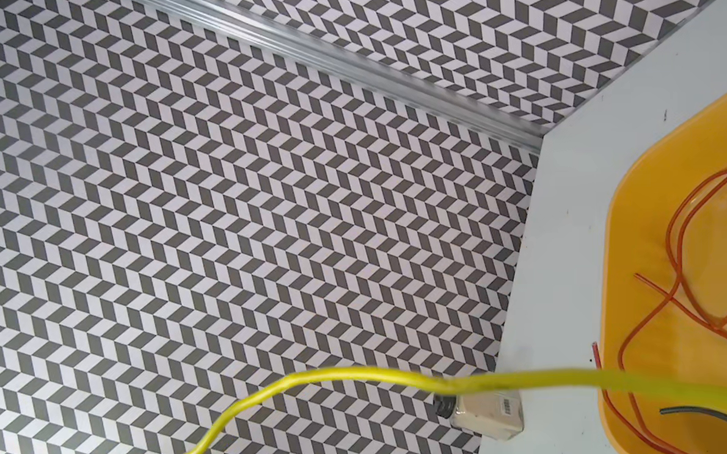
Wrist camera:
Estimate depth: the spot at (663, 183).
Around 39.2 cm.
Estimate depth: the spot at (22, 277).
Around 56.7 cm.
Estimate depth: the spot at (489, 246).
Around 72.4 cm.
